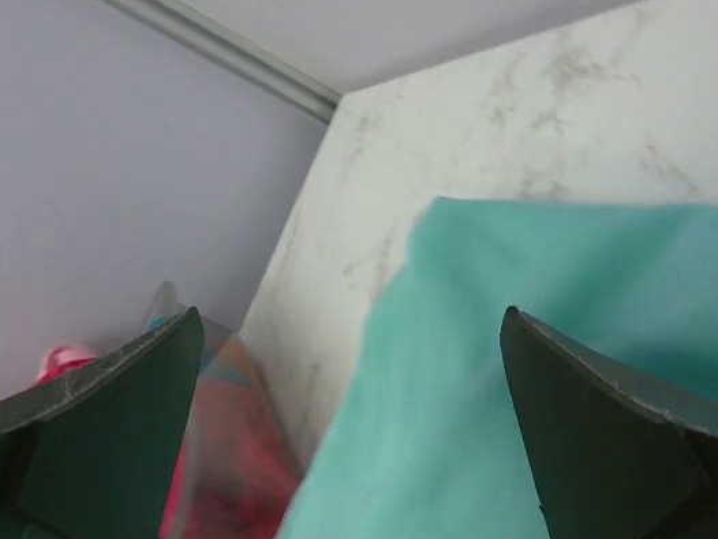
**Who is nearer to the camera, the spot at pixel (459, 82) or the spot at pixel (115, 2)?
A. the spot at pixel (115, 2) B. the spot at pixel (459, 82)**
B. the spot at pixel (459, 82)

**Who is nearer to the camera, the spot at pixel (21, 79) or the spot at pixel (453, 378)?
A. the spot at pixel (453, 378) B. the spot at pixel (21, 79)**
A. the spot at pixel (453, 378)

**Who is nearer to the camera, the spot at pixel (391, 333) or the spot at pixel (546, 299)?
A. the spot at pixel (391, 333) B. the spot at pixel (546, 299)**
B. the spot at pixel (546, 299)

**Can you measure the spot at pixel (459, 82) to the spot at pixel (21, 79)?
A. 39.3 cm B. 20.9 cm**
A. 39.3 cm

**How much distance separates the camera from the spot at pixel (164, 501)?
A. 22.9 cm B. 12.2 cm C. 81.4 cm D. 43.2 cm**
B. 12.2 cm

